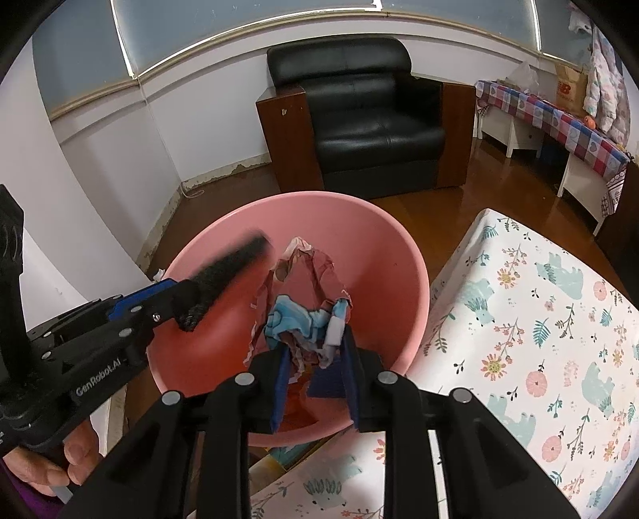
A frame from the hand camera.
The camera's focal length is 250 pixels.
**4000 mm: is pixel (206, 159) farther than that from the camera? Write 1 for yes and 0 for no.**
0

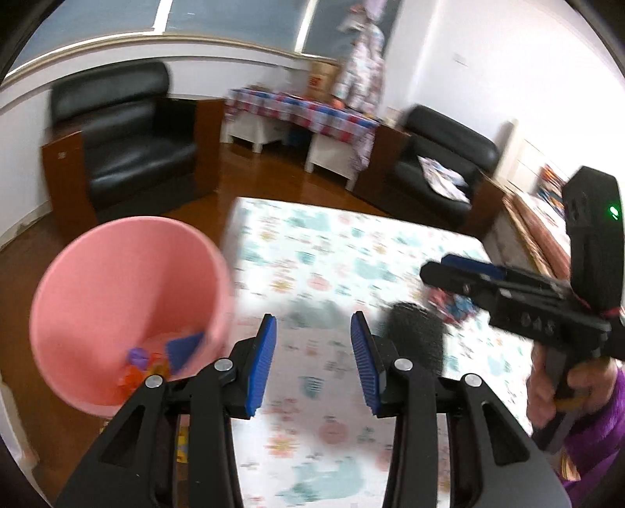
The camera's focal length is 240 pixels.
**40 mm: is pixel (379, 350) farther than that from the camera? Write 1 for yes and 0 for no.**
1

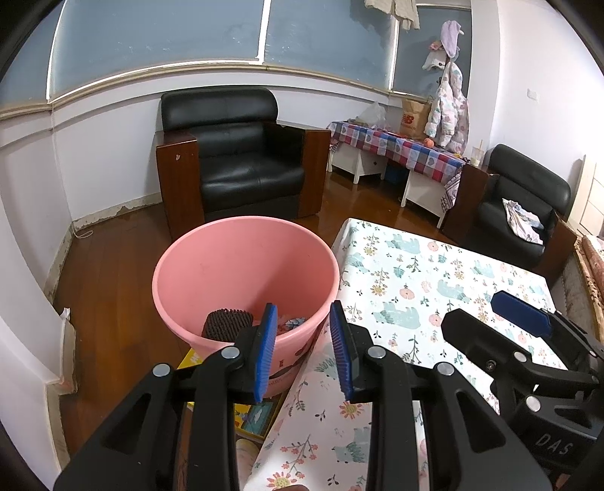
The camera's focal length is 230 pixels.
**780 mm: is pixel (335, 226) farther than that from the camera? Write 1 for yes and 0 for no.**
1

